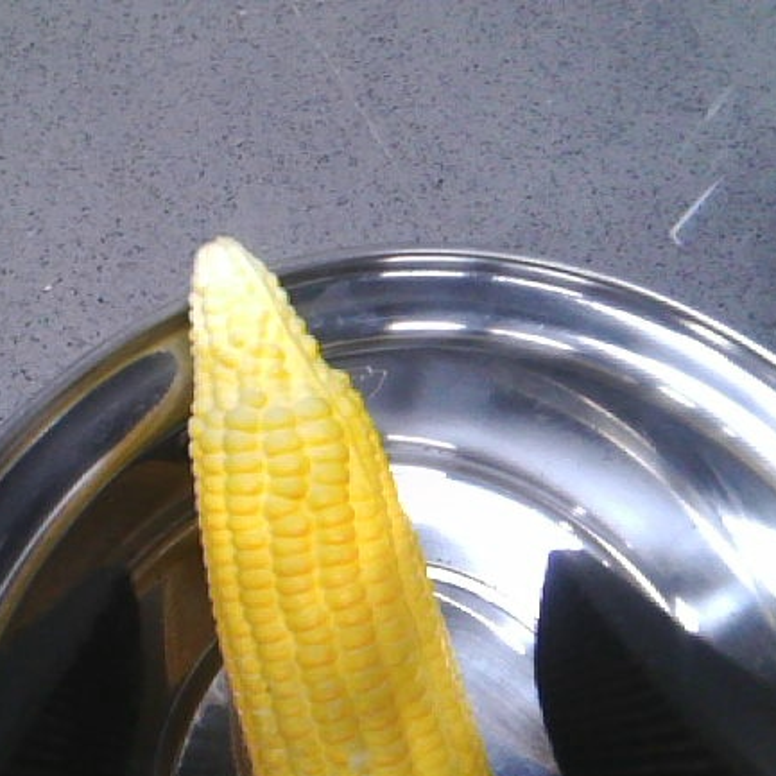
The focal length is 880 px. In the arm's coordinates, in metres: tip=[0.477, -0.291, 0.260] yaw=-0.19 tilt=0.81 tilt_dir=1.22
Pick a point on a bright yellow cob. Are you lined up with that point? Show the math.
Bright yellow cob: at (361, 733)
Spot straight below the gripper: (297, 647)
Error right in the picture ≈ 0.012 m
Error up in the picture ≈ -0.013 m
Picture right, in the arm's axes = (cos(yaw), sin(yaw)) = (cos(-0.19), sin(-0.19)) = (0.982, -0.189)
Picture up, in the arm's axes = (-sin(yaw), cos(yaw)) = (0.189, 0.982)
Move = error right · picture right + error up · picture up = 0.012 · (0.982, -0.189) + (-0.013) · (0.189, 0.982) = (0.009, -0.015) m
Goal = tip + move = (0.477, -0.291) + (0.009, -0.015) = (0.486, -0.306) m
Distance to move = √(0.009² + (-0.015)²) = 0.017 m
Lined up (within 0.02 m)? 0.017 < 0.02, so yes
